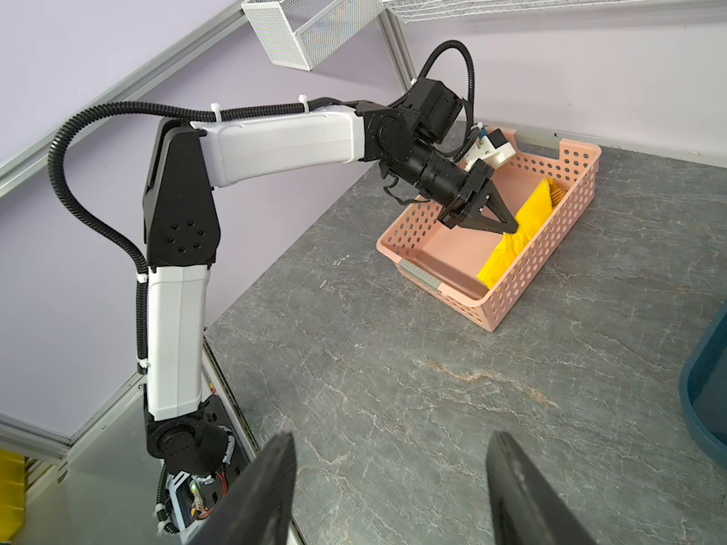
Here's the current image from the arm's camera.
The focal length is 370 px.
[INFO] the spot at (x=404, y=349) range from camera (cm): 54.4
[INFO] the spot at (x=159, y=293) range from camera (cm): 38.0
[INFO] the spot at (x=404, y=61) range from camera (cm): 84.6
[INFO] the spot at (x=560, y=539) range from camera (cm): 6.2
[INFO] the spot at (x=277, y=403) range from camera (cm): 59.4
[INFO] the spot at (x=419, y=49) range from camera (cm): 80.1
